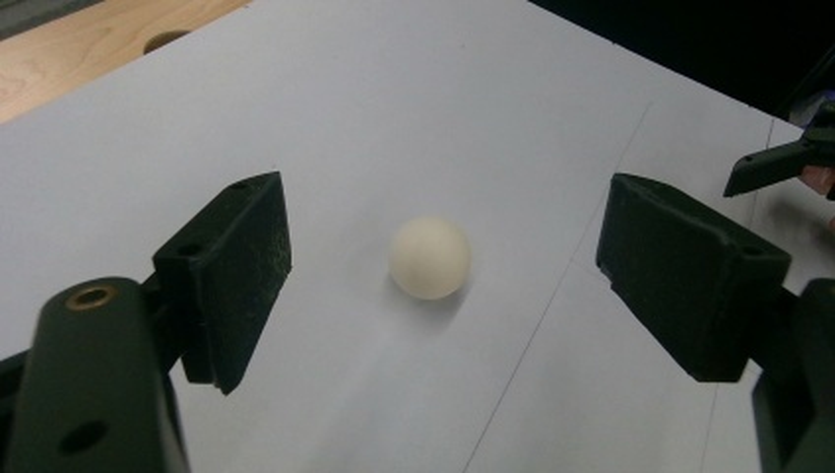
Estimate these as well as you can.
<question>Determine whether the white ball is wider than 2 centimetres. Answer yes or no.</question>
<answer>Yes.</answer>
